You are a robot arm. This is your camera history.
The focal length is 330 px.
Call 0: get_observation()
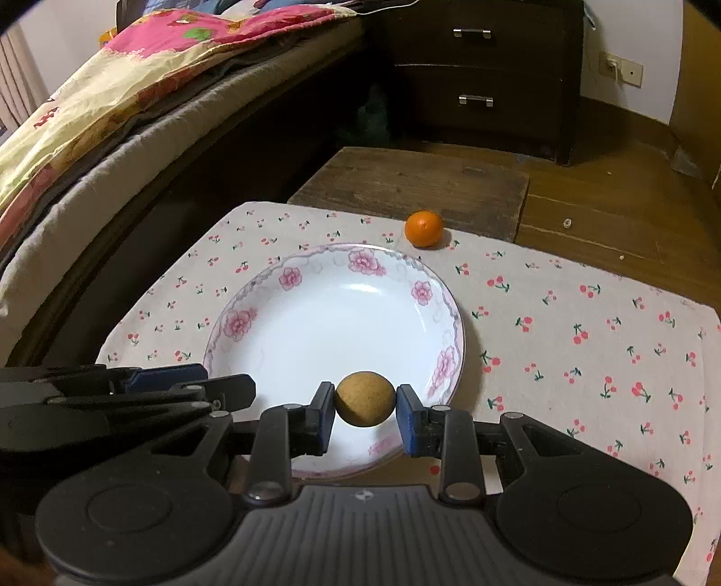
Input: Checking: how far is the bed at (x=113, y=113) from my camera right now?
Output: Its depth is about 0.275 m.
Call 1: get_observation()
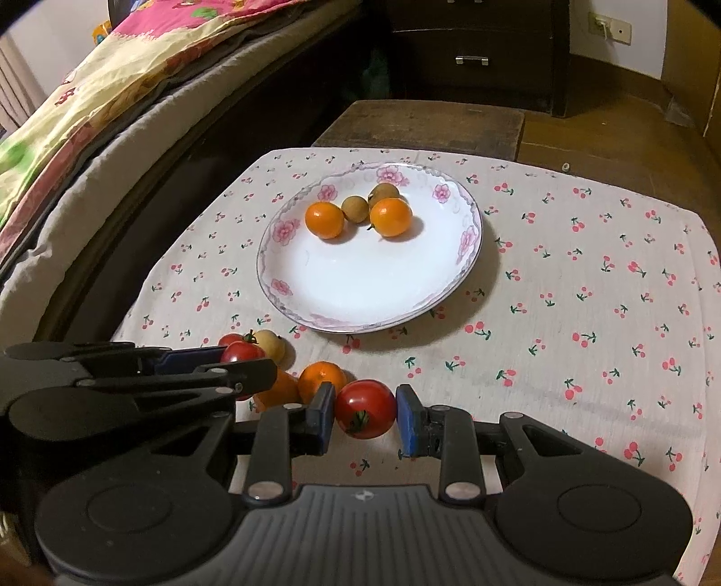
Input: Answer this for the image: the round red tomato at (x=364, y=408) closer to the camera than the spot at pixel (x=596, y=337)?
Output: yes
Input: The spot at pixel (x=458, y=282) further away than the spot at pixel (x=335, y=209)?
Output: no
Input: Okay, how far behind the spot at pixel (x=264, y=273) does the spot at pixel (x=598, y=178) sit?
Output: Estimated 0.342 m.
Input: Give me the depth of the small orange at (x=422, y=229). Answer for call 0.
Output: 0.288 m.
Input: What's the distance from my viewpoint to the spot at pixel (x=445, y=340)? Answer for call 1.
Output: I'd say 0.235 m.
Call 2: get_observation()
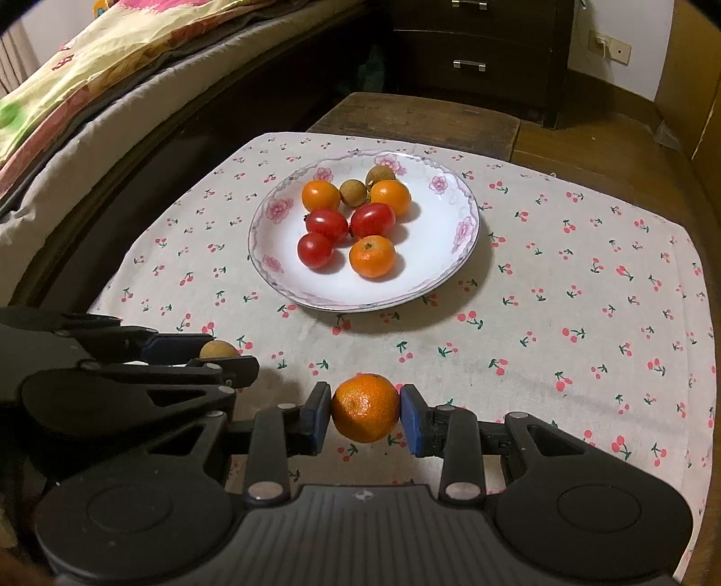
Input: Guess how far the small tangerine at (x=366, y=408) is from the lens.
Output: That's 0.134 m.
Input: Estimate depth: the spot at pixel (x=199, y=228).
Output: Depth: 0.326 m.
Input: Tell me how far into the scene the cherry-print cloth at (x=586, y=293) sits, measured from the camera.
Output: It's roughly 0.228 m from the lens.
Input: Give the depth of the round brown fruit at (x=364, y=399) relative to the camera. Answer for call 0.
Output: The round brown fruit at (x=364, y=399) sits about 0.135 m away.
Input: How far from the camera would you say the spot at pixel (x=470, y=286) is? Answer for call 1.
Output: Around 0.252 m.
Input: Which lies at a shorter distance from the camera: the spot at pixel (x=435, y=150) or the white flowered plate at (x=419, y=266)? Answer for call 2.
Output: That would be the white flowered plate at (x=419, y=266).
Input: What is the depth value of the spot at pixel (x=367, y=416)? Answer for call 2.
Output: Estimated at 0.132 m.
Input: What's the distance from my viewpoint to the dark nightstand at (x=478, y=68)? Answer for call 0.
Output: That's 0.652 m.
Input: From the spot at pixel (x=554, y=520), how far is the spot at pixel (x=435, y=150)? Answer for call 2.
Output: approx 0.378 m
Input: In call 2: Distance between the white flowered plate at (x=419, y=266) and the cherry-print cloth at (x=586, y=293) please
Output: Estimated: 0.141 m.
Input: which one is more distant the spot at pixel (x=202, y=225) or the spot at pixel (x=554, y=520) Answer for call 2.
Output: The spot at pixel (x=202, y=225), I'd say.
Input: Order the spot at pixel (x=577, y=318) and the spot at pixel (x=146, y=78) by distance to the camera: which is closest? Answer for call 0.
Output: That's the spot at pixel (x=577, y=318).
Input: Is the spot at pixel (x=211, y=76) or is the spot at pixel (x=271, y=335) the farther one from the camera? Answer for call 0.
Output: The spot at pixel (x=211, y=76) is the farther one.
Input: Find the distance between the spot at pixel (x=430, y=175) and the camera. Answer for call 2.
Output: The spot at pixel (x=430, y=175) sits about 0.288 m away.
